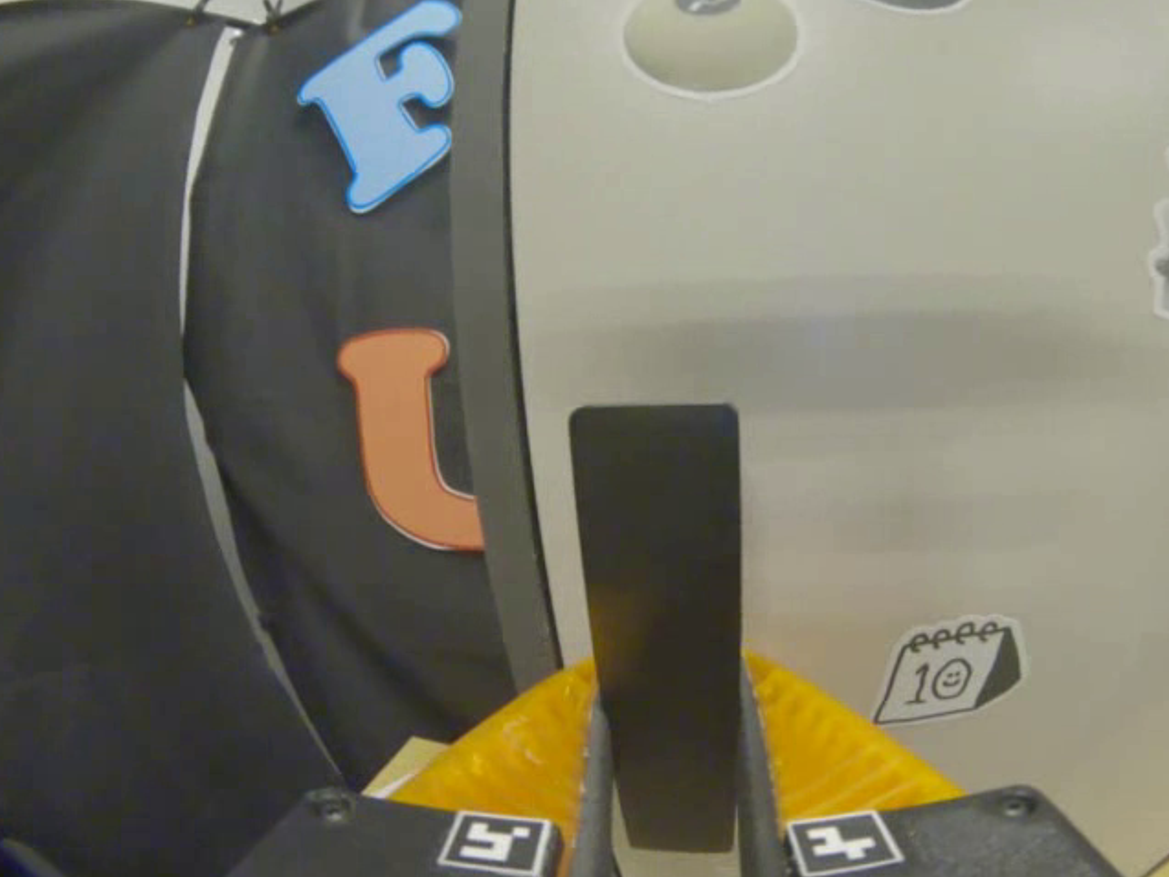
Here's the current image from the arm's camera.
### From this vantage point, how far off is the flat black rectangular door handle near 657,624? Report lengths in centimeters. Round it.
about 11 cm

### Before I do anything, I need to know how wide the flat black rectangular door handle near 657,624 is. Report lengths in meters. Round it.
about 0.03 m

